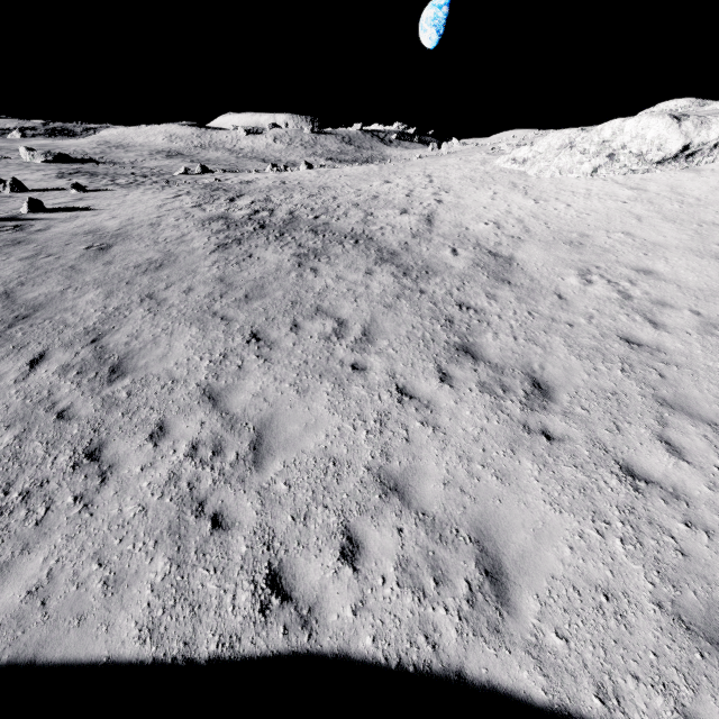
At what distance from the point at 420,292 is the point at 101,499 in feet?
29.8

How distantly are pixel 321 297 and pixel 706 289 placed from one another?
10.9 meters

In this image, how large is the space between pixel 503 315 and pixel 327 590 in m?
8.03

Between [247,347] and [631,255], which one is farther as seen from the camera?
[631,255]

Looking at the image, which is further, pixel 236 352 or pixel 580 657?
pixel 236 352

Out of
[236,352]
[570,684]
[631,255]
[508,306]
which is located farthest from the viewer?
[631,255]

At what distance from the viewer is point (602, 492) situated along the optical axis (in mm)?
5719

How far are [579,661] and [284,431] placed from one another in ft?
16.9

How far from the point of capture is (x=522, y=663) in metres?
4.12

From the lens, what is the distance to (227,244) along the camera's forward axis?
581 inches

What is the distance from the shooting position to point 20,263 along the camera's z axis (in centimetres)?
1234

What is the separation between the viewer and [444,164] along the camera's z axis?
97.8ft

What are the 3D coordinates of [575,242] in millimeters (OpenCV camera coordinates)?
(8135, -4416, 13523)

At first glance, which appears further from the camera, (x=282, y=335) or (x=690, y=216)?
(x=690, y=216)

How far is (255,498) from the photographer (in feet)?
18.7

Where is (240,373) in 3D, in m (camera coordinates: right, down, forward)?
(-2.63, 0.31, 7.98)

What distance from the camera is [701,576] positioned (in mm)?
4738

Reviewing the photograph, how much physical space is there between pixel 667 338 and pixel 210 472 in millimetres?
10558

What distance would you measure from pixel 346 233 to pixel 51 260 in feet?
36.4

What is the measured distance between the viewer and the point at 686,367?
789 centimetres

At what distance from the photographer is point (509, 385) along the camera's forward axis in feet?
25.3

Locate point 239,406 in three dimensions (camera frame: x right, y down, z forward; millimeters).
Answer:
(-2402, 936, 7219)

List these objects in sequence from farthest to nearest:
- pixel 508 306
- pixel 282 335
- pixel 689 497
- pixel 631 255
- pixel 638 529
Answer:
pixel 631 255 → pixel 508 306 → pixel 282 335 → pixel 689 497 → pixel 638 529
